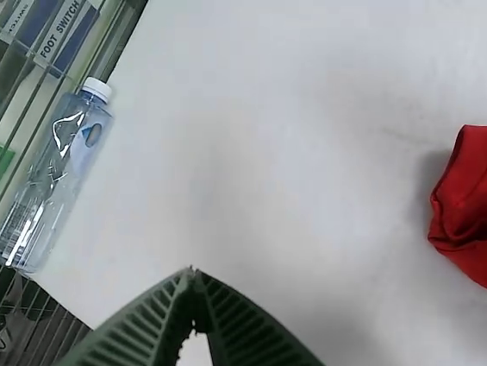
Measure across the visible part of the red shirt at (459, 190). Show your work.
Physical size ≈ 8.8 cm
Endpoints: (459, 131), (459, 268)
Size in pixels = 268 − 131 = 137 px
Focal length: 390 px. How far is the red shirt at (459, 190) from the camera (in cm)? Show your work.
Distance = focal length × physical size ÷ size in pixels = 390 × 8.8 ÷ 137 = 25.1 cm
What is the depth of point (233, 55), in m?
0.415
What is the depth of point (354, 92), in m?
0.334
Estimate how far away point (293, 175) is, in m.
0.339
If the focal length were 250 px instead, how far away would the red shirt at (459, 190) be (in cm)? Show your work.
Distance = focal length × physical size ÷ size in pixels = 250 × 8.8 ÷ 137 = 16.1 cm
